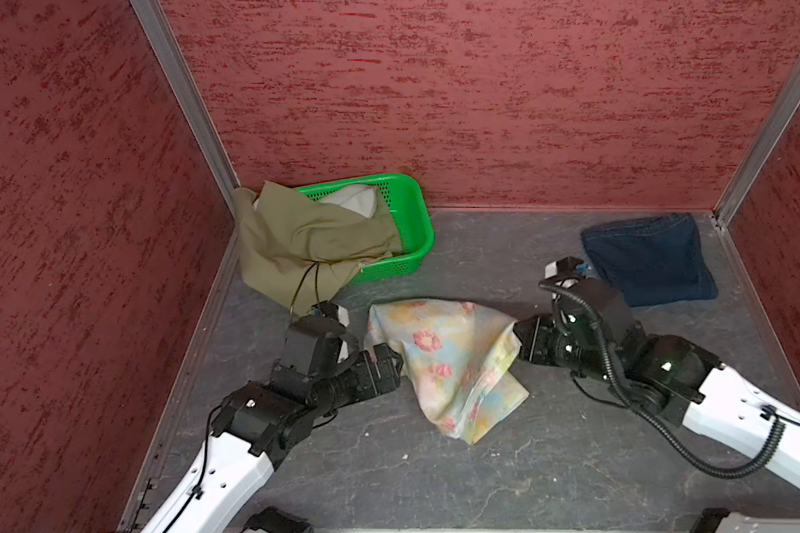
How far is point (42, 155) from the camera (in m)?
0.677
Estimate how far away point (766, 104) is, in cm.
105.4
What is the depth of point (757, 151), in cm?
111.4
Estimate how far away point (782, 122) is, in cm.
105.6
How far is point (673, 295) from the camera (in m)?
1.044
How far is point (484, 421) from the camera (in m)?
0.892
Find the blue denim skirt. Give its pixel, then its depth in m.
(641, 260), 1.125 m
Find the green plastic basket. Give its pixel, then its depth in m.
(408, 205), 1.186 m
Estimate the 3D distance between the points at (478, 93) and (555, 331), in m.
0.567
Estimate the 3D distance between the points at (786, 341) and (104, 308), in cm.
127.1
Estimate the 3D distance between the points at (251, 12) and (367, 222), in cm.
47.6
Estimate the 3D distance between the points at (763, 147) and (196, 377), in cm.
126.8
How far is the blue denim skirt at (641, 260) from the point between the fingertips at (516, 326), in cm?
49.8
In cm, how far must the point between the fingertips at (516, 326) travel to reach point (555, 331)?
10.9
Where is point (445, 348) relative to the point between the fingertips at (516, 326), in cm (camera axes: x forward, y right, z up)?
14.2, -11.1, -5.8
